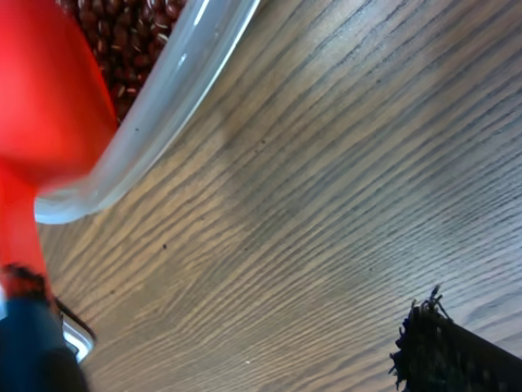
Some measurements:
Up or down in image to aim the fingers at the orange scoop	up
TCP to the orange scoop along tool axis	1.2 inches
lateral correction for the orange scoop	2.4 inches left
